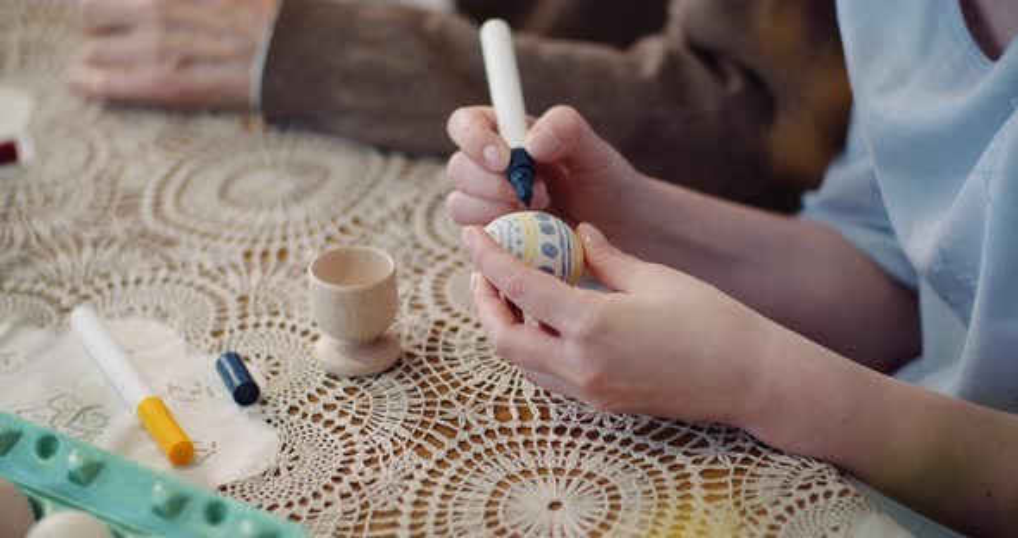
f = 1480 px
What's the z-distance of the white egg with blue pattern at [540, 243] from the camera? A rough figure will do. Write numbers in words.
eighty-one centimetres
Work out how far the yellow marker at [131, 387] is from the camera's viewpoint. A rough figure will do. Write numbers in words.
eighty-six centimetres
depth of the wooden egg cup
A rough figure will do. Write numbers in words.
eighty-five centimetres
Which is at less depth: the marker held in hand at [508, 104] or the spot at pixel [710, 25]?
the marker held in hand at [508, 104]
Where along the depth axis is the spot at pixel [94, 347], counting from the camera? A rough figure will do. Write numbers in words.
ninety centimetres
